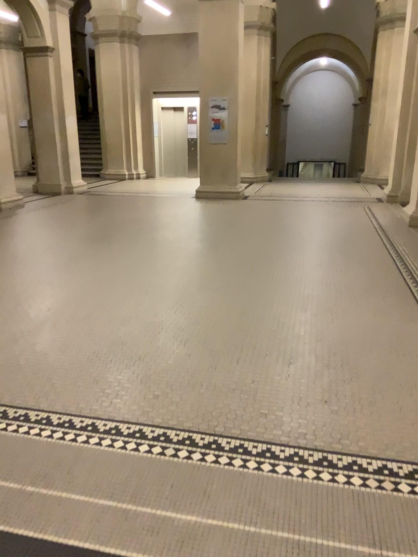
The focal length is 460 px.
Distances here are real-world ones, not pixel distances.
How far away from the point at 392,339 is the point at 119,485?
7.11 ft

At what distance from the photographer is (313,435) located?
220 cm

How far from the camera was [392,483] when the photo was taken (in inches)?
74.5

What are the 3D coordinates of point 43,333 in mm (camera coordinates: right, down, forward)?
(-1191, 438, 3328)

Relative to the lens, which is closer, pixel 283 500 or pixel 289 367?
pixel 283 500

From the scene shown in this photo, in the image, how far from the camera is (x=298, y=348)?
3.10 metres

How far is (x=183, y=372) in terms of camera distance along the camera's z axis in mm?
2783

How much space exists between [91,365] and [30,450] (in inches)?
31.7

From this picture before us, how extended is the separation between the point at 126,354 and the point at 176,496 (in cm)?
129

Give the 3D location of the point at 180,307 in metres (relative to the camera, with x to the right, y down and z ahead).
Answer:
(-0.23, 0.29, 3.81)

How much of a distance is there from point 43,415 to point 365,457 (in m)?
1.58

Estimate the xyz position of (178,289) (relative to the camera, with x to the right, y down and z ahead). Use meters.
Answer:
(-0.27, 0.16, 4.22)

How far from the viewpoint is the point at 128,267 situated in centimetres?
486

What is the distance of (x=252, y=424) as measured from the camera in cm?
229

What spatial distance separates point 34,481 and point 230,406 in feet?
3.28

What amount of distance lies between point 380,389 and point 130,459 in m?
1.44

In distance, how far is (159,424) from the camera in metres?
2.29

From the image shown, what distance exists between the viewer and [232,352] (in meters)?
3.03

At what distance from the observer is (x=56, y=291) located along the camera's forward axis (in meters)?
4.14
